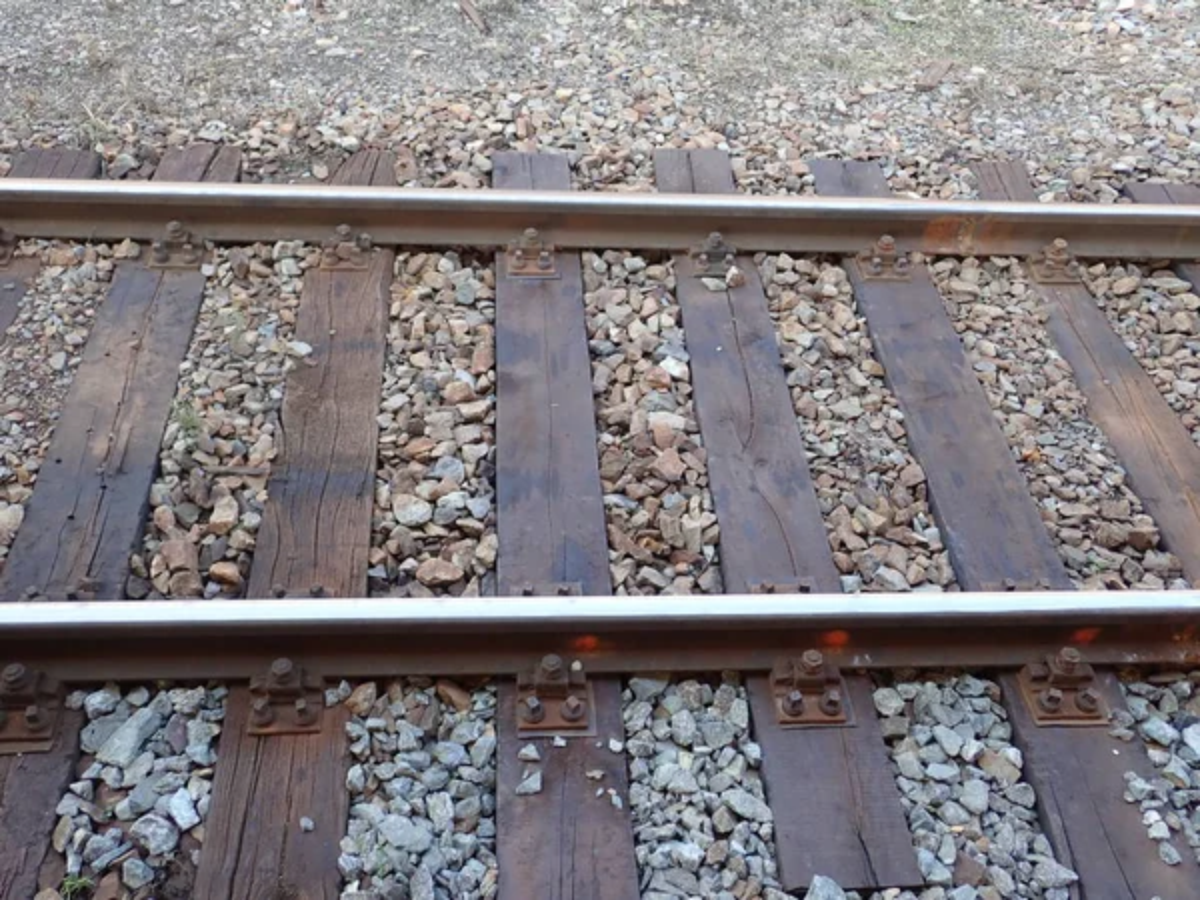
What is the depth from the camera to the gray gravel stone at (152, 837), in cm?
244.1
